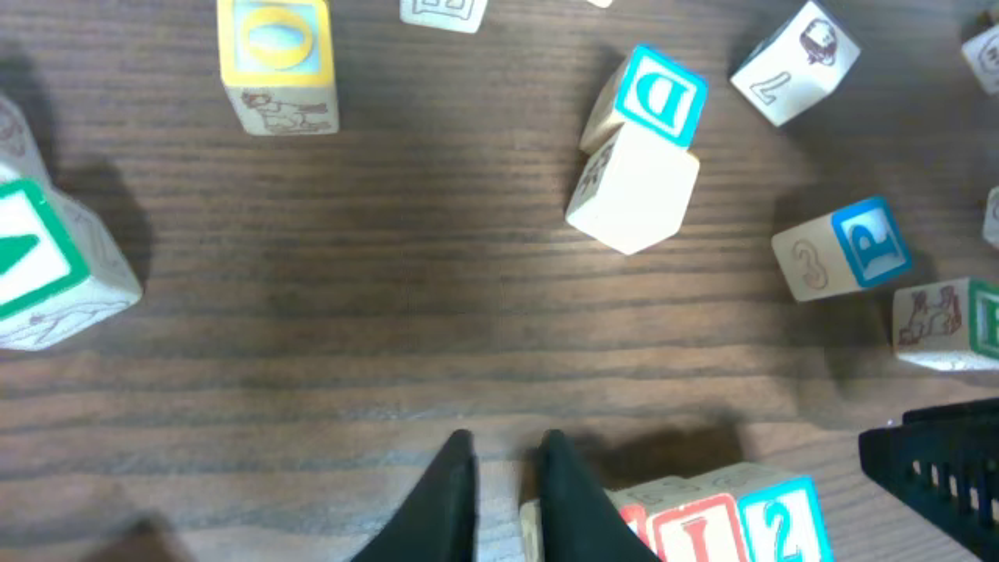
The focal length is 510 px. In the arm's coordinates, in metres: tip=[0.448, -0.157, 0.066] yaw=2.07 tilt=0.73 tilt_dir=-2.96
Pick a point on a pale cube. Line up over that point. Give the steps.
Pale cube: at (629, 202)
Where the gripper would land: (439, 436)
Error right in the picture ≈ 0.053 m
Error up in the picture ≈ 0.072 m
Picture right, in the arm's axes = (cos(yaw), sin(yaw)) = (cos(2.07), sin(2.07)) = (-0.479, 0.878)
Picture up, in the arm's axes = (-sin(yaw), cos(yaw)) = (-0.878, -0.479)
Move = error right · picture right + error up · picture up = 0.053 · (-0.479, 0.878) + 0.072 · (-0.878, -0.479) = (-0.089, 0.012) m
Target = tip + move = (0.448, -0.157) + (-0.089, 0.012) = (0.359, -0.145) m
Length of the move = √((-0.089)² + 0.012²) = 0.090 m
Already lined up (within 0.02 m)? 0.090 ≥ 0.02, so no
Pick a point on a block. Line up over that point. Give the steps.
Block: at (275, 38)
Where the gripper would land: (439, 436)
Error right in the picture ≈ -0.056 m
Error up in the picture ≈ 0.109 m
Picture right, in the arm's axes = (cos(yaw), sin(yaw)) = (cos(2.07), sin(2.07)) = (-0.479, 0.878)
Picture up, in the arm's axes = (-sin(yaw), cos(yaw)) = (-0.878, -0.479)
Move = error right · picture right + error up · picture up = -0.056 · (-0.479, 0.878) + 0.109 · (-0.878, -0.479) = (-0.069, -0.101) m
Target = tip + move = (0.448, -0.157) + (-0.069, -0.101) = (0.379, -0.258) m
Length of the move = √((-0.069)² + (-0.101)²) = 0.122 m
Already lined up (within 0.02 m)? 0.122 ≥ 0.02, so no
